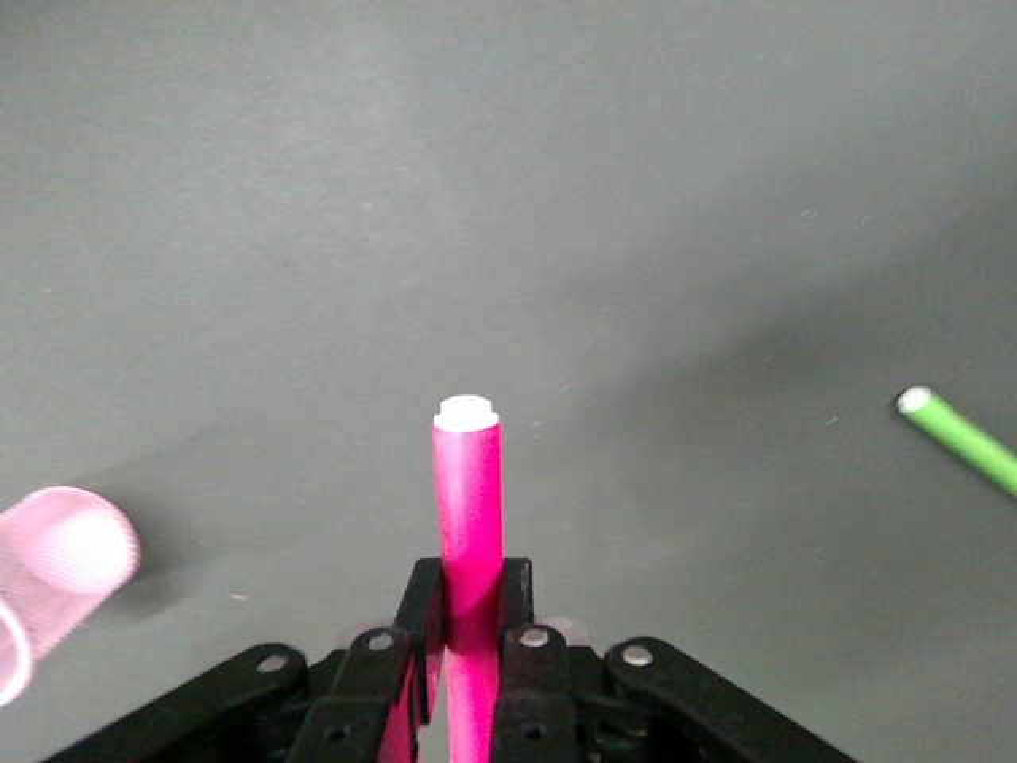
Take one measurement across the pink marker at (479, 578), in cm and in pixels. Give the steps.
Actual span ~ 1.4 cm
Endpoints: (445, 580), (500, 577)
Span in pixels = sqrt((500 - 445)**2 + (580 - 577)**2) = 55 px
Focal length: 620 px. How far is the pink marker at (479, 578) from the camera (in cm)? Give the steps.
Depth = focal length * actual span / span in pixels = 620 * 1.4 / 55 = 15.8 cm
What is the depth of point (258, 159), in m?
0.329
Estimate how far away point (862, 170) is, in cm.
31.9
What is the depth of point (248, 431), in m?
0.377
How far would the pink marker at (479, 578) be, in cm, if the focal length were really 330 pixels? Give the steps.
Depth = focal length * actual span / span in pixels = 330 * 1.4 / 55 = 8.4 cm
